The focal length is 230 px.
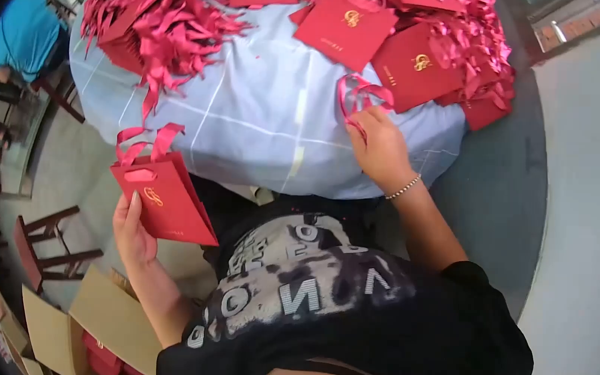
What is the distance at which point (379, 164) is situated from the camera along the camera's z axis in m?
0.298

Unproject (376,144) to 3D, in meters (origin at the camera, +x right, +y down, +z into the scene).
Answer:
(0.102, -0.058, 0.294)

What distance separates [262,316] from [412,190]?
0.245m

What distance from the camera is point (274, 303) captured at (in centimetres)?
16.4

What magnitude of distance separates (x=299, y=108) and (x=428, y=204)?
0.242 meters

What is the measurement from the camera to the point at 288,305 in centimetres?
16.6

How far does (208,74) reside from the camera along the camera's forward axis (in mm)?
319

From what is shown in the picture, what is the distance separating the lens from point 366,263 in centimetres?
18.7

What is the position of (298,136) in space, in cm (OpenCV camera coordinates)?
(-0.3, -7.6, 34.0)

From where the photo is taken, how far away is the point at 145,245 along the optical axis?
281 mm

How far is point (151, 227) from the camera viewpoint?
0.294 m

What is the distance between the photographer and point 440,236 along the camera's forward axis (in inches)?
10.87

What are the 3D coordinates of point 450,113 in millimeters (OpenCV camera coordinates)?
(324, -163, 403)

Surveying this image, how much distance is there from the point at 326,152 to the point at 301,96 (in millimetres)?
96

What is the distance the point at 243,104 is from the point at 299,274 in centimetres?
25.1

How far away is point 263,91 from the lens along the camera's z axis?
0.329m

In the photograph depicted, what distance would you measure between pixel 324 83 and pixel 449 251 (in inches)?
12.70
